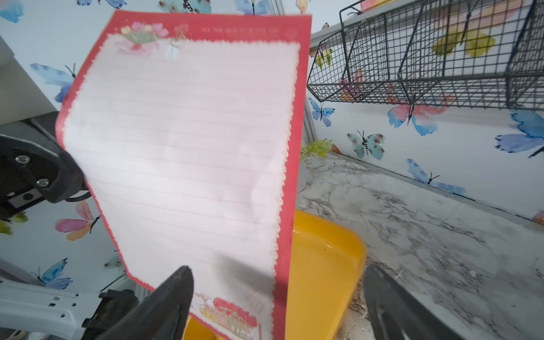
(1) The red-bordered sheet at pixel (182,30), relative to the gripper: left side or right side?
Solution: left
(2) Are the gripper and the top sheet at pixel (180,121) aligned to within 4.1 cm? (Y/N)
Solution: N
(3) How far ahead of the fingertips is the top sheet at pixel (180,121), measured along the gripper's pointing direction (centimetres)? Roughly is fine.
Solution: roughly 4 cm
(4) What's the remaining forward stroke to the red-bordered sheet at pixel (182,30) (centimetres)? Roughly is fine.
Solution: roughly 8 cm
